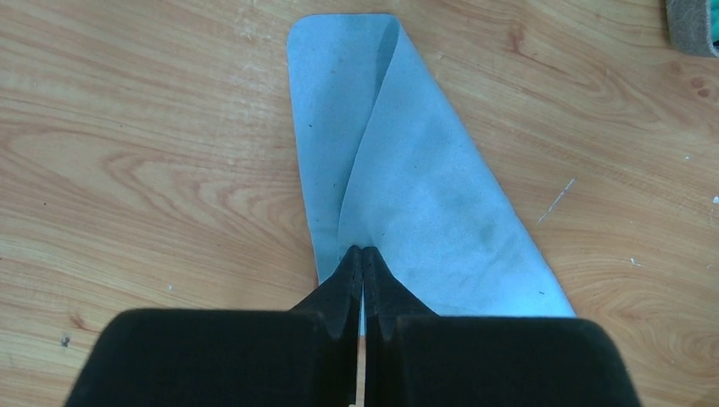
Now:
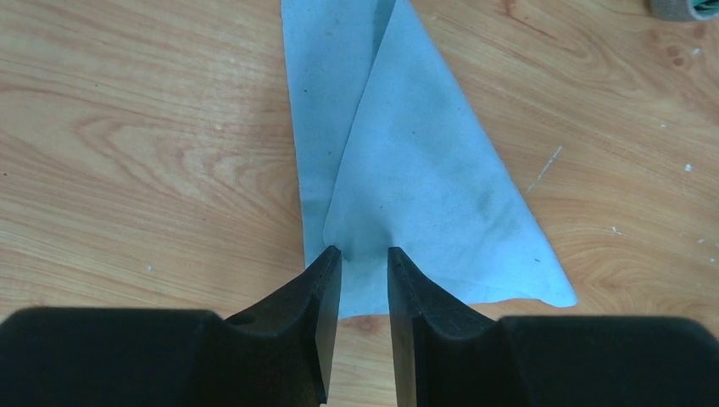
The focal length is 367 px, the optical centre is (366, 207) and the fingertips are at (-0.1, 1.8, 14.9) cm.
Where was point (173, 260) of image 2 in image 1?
[191, 281]
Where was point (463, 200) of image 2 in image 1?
[465, 232]
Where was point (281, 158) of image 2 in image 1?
[290, 191]
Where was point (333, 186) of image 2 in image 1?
[338, 216]
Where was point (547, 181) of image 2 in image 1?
[559, 213]
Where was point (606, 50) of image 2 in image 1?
[622, 83]
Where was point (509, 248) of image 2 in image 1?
[512, 280]
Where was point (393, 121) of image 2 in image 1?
[395, 156]
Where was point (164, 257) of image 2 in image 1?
[184, 278]
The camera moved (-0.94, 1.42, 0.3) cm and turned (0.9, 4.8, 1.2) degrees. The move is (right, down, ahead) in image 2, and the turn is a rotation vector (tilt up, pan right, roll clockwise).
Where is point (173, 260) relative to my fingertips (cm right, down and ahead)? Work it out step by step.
In image 1: (191, 281)
Lens distortion: small
Corrected for the turn = (191, 281) rotated by (-0.9, -4.8, -1.2) degrees = (153, 295)
Parallax in y = 295 - 260 = 35 px
Pixels from centre = 295 - 207 = 88 px
Depth = (focal length × move down - pixels from centre × move ahead) / parallax = (367 × 1.42 - 88 × 0.3) / 35 = (521.14 - 26.4) / 35 = 494.74 / 35 = 14.1 cm
Right of the camera = (x - centre x) × depth / focal length = (173 - 366) × 14.1 / 367 = -7.4 cm
Down from the camera = (y - centre y) × depth / focal length = (260 - 207) × 14.1 / 367 = 2.0 cm
Offset = (right, down, depth) - fingertips = (-7.4, 2.0, 14.1) - (-0.1, 1.8, 14.9) = (-7.3, 0.2, -0.8) cm
Between the fingers? no
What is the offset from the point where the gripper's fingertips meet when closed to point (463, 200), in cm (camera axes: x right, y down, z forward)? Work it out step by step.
In image 1: (465, 232)
Lens distortion: small
Corrected for the turn = (465, 232) rotated by (-0.9, -4.8, -1.2) degrees = (433, 236)
Parallax in y = 236 - 200 = 36 px
Pixels from centre = 236 - 207 = 29 px
Depth = (focal length × move down - pixels from centre × move ahead) / parallax = (367 × 1.42 - 29 × 0.3) / 36 = (521.14 - 8.7) / 36 = 512.44 / 36 = 14.2 cm
Right of the camera = (x - centre x) × depth / focal length = (463 - 366) × 14.2 / 367 = 3.8 cm
Down from the camera = (y - centre y) × depth / focal length = (200 - 207) × 14.2 / 367 = -0.3 cm
Offset = (right, down, depth) - fingertips = (3.8, -0.3, 14.2) - (-0.1, 1.8, 14.9) = (3.9, -2.1, -0.7) cm
Between the fingers? no
